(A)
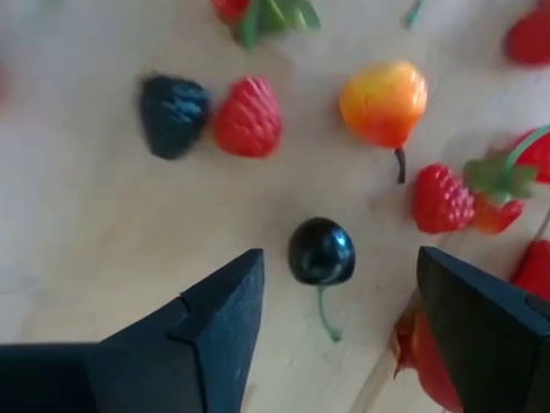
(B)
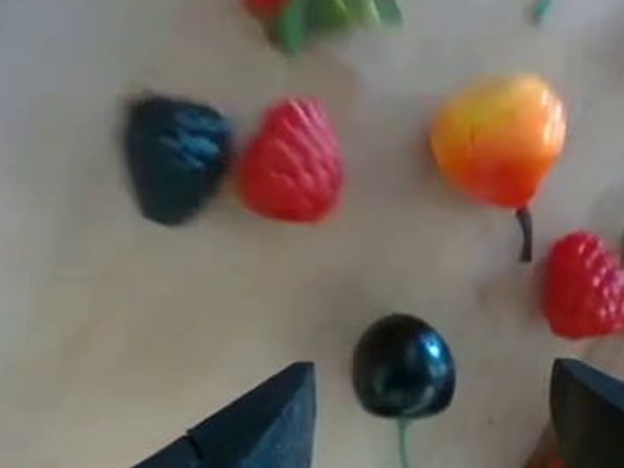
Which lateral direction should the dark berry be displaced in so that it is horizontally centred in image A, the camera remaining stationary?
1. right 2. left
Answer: 1. right
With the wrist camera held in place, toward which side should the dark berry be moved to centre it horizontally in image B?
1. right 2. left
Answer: 1. right
